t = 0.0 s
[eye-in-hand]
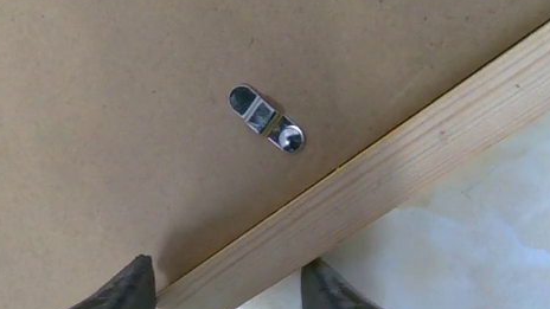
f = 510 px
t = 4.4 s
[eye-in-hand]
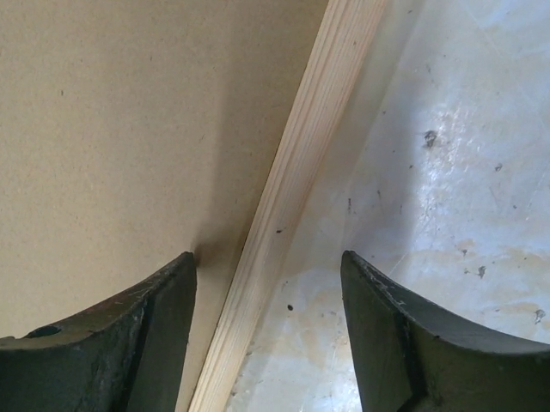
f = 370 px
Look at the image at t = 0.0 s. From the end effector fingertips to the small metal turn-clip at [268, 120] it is 4.3 cm.
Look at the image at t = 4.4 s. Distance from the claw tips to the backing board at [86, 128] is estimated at 9.1 cm.
